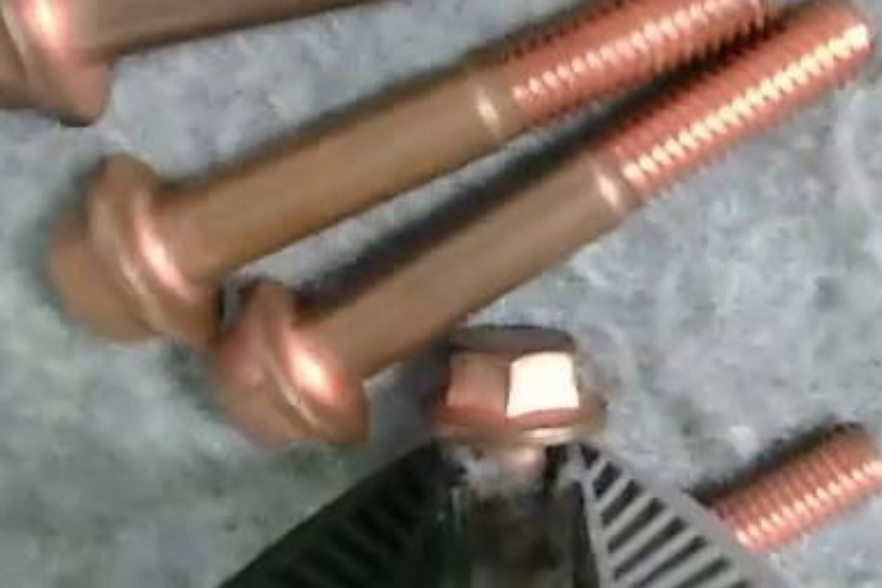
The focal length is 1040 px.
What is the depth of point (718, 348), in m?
0.118
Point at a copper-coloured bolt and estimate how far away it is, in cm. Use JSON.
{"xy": [28, 17], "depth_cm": 9.1}
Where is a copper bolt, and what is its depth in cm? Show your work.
Location: (292, 369)
Opposite edges: (223, 403), (793, 114)
Apparent size = √((793 - 223)² + (403 - 114)²) = 639 px
True size ≈ 6.4 cm
Depth = focal length · true size / apparent size = 1040 · 6.4 / 639 = 10.4 cm
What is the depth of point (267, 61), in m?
0.105
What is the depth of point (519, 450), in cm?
11.4
